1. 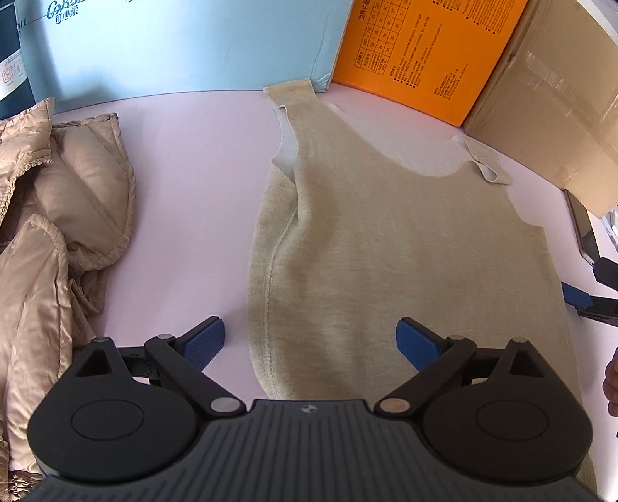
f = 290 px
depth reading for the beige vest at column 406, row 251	20.3 centimeters.
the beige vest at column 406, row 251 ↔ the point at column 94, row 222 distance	21.8 centimeters.
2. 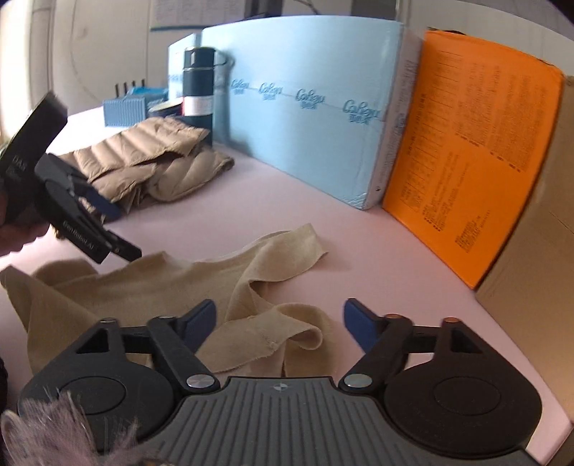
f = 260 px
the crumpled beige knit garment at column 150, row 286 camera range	22.7 centimeters.
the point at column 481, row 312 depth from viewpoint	23.7 centimeters.
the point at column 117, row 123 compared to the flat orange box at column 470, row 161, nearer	The flat orange box at column 470, row 161.
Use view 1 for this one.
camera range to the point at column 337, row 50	25.9 centimeters.
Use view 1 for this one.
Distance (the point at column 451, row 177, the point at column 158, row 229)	27.6 centimeters.
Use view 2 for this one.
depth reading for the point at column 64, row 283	19.5 centimeters.
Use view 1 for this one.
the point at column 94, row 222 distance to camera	15.0 centimeters.
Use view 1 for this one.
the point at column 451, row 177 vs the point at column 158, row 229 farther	The point at column 451, row 177.
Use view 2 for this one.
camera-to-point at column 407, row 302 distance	24.8 centimeters.
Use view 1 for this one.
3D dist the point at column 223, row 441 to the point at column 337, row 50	33.8 centimeters.
